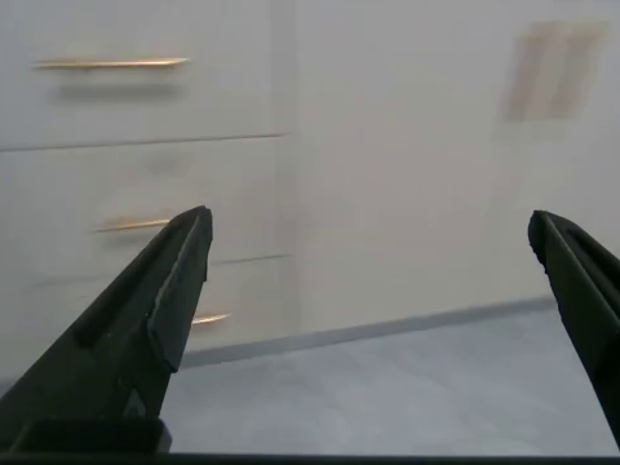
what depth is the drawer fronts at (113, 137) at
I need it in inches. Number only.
22.6
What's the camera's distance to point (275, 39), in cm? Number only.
53.5
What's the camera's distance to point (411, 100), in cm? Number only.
62.3
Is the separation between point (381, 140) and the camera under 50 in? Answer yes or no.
Yes.
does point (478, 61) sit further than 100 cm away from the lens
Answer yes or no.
No.
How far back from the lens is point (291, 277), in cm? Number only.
79.2
